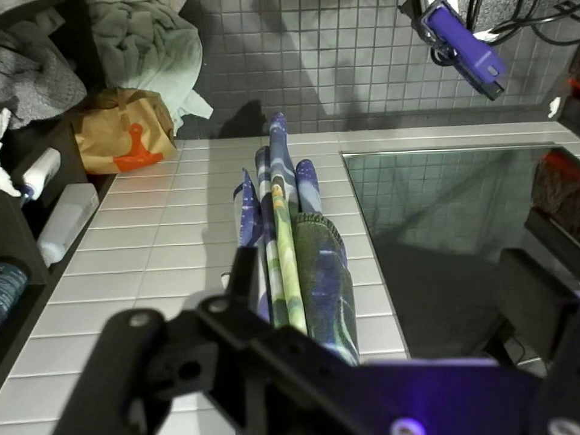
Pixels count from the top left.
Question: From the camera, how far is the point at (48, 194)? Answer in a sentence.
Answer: Looking through the camera, the point at (48, 194) is about 0.9 m away.

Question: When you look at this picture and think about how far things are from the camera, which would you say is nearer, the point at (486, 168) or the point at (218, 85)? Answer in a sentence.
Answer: Between the point at (486, 168) and the point at (218, 85), the one that comes first in depth is the point at (218, 85).

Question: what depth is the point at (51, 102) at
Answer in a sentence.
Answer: The distance between the lens and the point at (51, 102) is 0.8 m.

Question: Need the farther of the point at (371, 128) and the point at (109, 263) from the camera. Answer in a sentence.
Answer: For the point at (371, 128) versus the point at (109, 263), the deeper object is the point at (371, 128).

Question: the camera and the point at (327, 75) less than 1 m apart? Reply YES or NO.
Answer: NO.

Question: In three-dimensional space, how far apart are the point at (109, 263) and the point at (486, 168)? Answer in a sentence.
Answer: The point at (109, 263) and the point at (486, 168) are 1.2 m apart.

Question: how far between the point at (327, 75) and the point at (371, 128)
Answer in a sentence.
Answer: The segment joining the point at (327, 75) and the point at (371, 128) has a length of 0.2 m.

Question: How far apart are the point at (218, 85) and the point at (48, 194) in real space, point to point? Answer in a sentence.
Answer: Taking depth into account, the point at (218, 85) and the point at (48, 194) are 0.6 m apart.

